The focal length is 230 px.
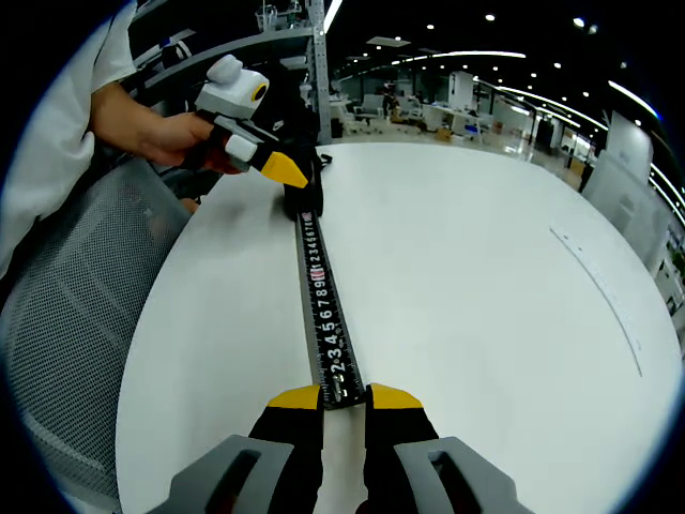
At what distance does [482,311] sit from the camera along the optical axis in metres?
0.163

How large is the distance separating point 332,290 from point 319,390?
0.288ft

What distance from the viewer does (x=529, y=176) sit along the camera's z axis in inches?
16.87

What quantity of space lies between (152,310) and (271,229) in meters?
0.172

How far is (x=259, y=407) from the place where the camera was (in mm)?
119

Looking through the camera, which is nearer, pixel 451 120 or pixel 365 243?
pixel 365 243

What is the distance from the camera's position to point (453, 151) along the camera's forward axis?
50.5cm

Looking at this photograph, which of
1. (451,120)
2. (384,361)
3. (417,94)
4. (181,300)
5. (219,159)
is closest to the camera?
(384,361)

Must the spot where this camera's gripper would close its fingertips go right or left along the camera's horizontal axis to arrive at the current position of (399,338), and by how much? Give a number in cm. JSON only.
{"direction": "right", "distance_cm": 3.4}

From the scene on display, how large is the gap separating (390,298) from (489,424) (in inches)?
4.98

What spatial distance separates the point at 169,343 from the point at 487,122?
591.0cm

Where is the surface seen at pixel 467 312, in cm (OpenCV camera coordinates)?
(9.9, 3.4, 16.4)

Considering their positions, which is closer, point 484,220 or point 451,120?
point 484,220

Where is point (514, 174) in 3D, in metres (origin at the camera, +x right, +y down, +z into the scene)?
(0.425, -0.245, 0.418)

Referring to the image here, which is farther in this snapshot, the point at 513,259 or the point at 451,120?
the point at 451,120

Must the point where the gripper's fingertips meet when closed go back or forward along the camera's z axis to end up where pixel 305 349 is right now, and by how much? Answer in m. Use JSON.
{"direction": "forward", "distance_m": 0.027}

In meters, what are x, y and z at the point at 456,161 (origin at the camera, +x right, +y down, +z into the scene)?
(0.259, -0.257, 0.442)

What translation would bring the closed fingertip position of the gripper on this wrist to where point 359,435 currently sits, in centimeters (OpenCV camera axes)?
(0.3, 3.2, -2.0)

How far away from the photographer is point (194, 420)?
10.5cm

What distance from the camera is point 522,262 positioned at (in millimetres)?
198

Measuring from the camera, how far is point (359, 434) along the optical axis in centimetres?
10.5

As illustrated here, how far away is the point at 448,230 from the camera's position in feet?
0.803

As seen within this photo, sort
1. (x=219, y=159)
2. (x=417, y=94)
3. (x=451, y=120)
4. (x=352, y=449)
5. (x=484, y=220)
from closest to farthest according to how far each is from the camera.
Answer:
(x=352, y=449) → (x=219, y=159) → (x=484, y=220) → (x=451, y=120) → (x=417, y=94)

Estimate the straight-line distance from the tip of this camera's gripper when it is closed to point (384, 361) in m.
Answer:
0.028

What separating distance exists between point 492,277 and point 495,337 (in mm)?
68

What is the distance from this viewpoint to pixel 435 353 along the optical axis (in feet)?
0.469

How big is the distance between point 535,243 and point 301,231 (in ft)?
0.974
